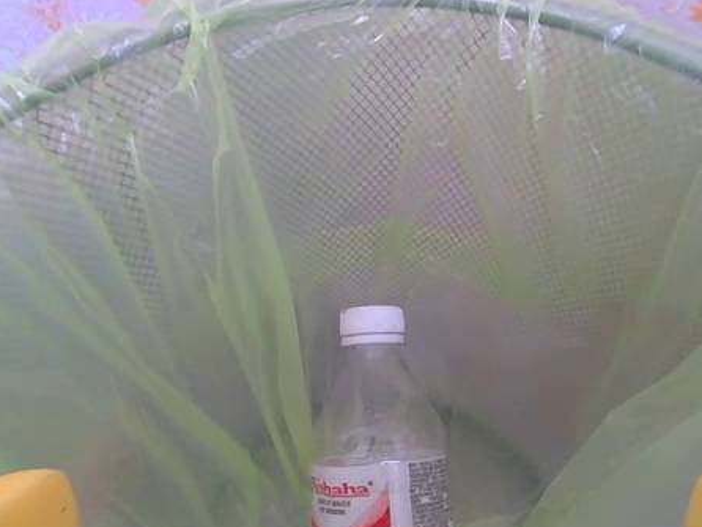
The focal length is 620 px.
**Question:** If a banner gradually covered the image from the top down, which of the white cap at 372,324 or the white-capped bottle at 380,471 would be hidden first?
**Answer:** the white cap

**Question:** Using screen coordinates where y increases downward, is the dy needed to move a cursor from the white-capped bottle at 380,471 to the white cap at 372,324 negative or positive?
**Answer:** negative

